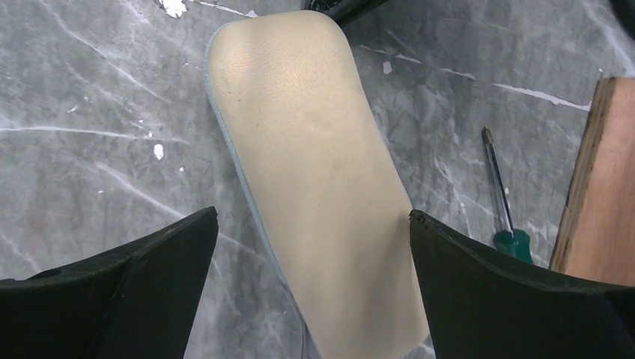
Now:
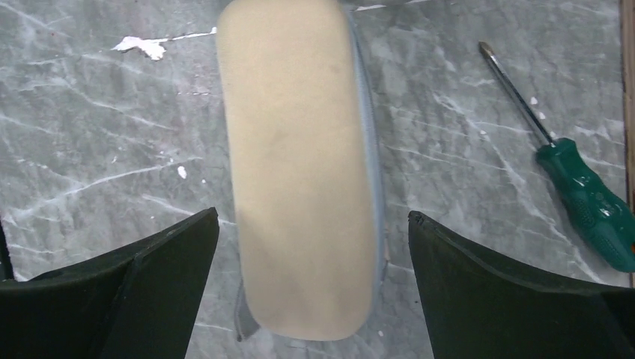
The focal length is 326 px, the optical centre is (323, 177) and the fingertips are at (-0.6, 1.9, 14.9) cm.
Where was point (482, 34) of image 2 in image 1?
[488, 121]
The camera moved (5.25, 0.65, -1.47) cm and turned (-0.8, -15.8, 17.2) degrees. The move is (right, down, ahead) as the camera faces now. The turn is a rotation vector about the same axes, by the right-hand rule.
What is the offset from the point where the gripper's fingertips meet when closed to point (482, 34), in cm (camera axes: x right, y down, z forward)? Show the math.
In image 1: (488, 121)
Lens distortion: small
With the camera's turn undone = (488, 121) rotated by (0.8, 15.8, -17.2) degrees = (590, 34)
Disparity in x = 590 - 482 = 108 px
Pixels from centre = 590 - 323 = 267 px
Depth = (focal length * move right - pixels from centre * move ahead) / disparity = (326 * 5.25 - 267 * (-1.47)) / 108 = (1711.5 - (-392.49)) / 108 = 2103.99 / 108 = 19.5 cm
Right of the camera ~ 9.6 cm
Down from the camera ~ -8.6 cm
From the fingertips = (right, down, depth) - fingertips = (9.6, -8.6, 19.5) - (-0.6, 1.9, 14.9) = (10.2, -10.5, 4.6) cm
Between the fingers? no
